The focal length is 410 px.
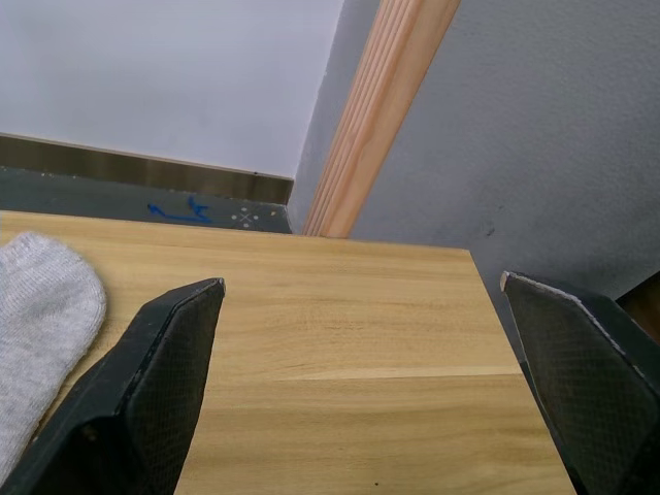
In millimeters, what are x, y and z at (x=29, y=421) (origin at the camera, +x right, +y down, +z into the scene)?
(-112, 66, 148)

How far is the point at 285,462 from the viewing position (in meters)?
0.168

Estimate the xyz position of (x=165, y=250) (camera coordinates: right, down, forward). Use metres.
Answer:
(-0.090, 0.003, 0.221)

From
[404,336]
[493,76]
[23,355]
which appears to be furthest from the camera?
[493,76]

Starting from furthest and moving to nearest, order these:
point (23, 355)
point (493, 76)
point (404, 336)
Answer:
1. point (493, 76)
2. point (404, 336)
3. point (23, 355)

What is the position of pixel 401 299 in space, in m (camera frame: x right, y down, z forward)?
(0.044, 0.034, 0.245)

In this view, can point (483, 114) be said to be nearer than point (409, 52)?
No

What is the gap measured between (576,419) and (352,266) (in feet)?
0.596

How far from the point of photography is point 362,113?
22.9 centimetres

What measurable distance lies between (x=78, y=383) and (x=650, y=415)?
87mm

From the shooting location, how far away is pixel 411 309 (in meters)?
0.241

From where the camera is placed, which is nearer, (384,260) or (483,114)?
(384,260)

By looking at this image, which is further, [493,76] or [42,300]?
[493,76]

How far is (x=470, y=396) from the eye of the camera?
213 mm

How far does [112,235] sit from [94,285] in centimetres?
3.7

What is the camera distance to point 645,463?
0.199 feet

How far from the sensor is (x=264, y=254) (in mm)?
240

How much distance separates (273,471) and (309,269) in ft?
0.363

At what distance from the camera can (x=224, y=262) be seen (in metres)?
0.227

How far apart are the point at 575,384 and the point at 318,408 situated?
13.3 cm

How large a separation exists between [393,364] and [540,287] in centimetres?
13.6

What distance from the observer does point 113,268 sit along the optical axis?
0.206 metres

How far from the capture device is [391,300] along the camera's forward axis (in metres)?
0.242
